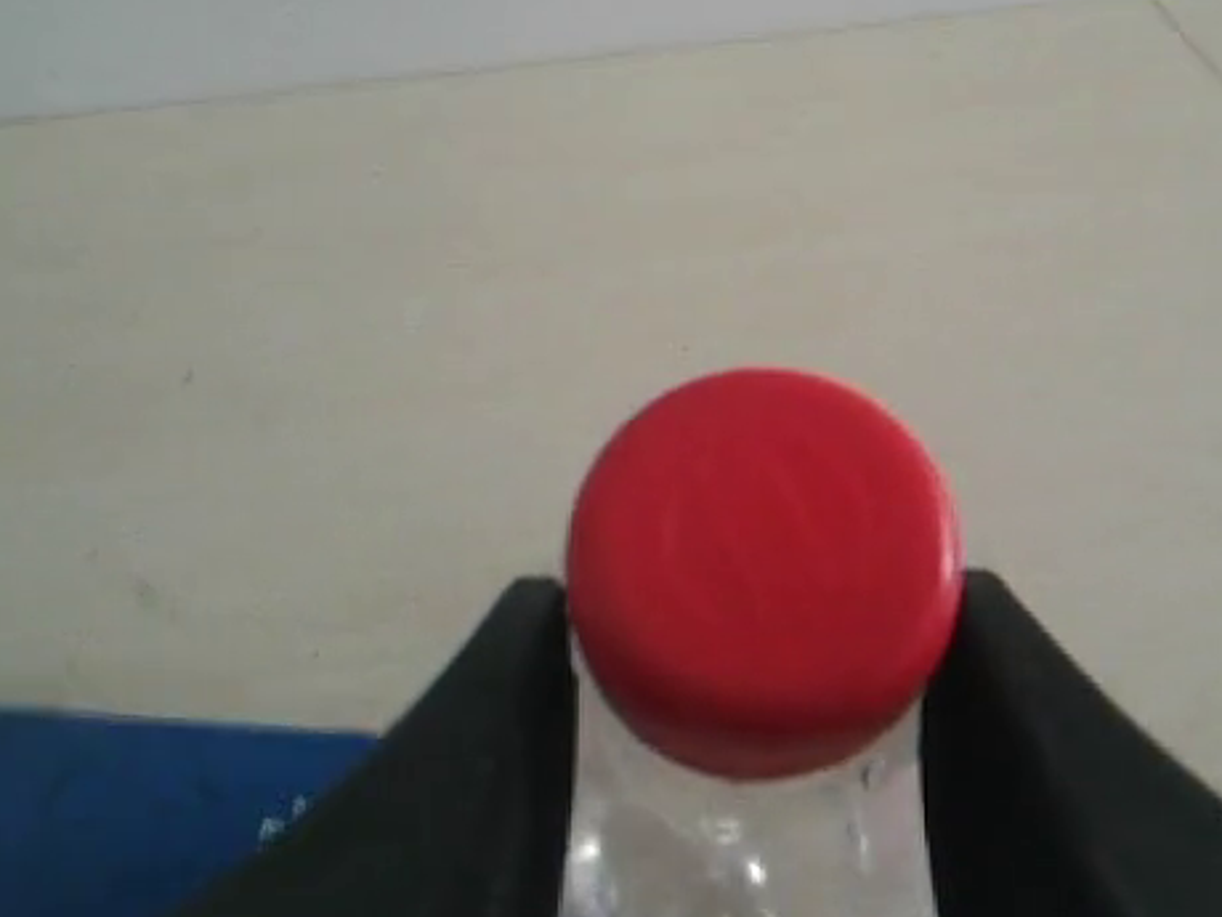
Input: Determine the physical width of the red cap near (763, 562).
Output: 3 cm
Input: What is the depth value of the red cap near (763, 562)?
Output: 10 cm
